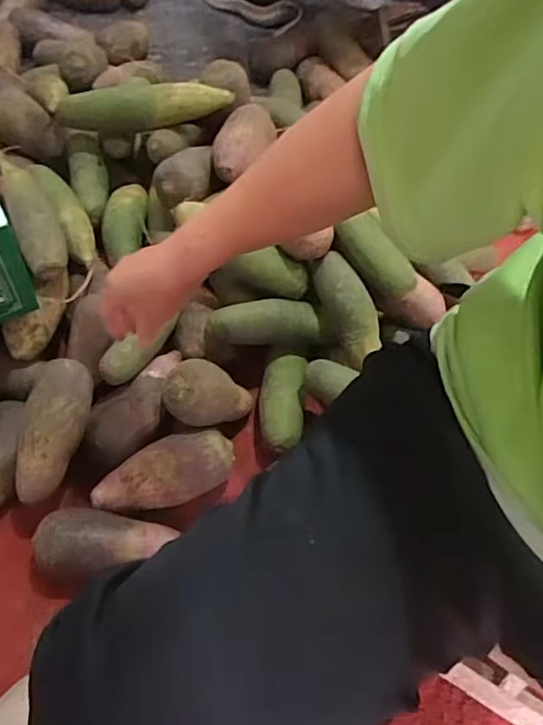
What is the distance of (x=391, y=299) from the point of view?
73.2cm

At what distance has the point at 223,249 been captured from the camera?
41.7cm

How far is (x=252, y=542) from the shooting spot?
270 mm

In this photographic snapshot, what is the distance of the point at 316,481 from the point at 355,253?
1.501 feet

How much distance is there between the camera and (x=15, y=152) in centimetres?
79.8

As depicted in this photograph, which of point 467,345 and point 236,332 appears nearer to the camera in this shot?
point 467,345

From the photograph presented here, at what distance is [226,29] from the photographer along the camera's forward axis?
124.1 cm

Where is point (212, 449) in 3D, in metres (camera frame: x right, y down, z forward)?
(-0.071, 0.102, 0.632)

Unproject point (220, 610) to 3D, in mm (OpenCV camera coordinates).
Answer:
(-24, 116, 250)

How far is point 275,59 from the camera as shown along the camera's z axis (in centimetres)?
114.4

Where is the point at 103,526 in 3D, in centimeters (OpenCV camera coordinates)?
(-18.4, 18.0, 57.4)

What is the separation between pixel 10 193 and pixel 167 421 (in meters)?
0.35

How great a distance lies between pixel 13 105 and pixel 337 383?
0.61 meters

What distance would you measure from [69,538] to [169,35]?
3.592ft

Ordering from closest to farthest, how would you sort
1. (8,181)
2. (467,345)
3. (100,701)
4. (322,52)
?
(100,701) < (467,345) < (8,181) < (322,52)

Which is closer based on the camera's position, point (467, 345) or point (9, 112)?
point (467, 345)

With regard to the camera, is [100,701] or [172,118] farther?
[172,118]

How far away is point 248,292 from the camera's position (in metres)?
0.73

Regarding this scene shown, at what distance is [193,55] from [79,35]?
24.3 centimetres

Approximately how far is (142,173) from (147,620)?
77.7cm

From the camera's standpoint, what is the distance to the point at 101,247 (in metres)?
0.78

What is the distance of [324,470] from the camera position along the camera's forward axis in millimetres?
291

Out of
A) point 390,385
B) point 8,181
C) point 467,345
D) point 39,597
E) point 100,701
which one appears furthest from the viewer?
point 8,181
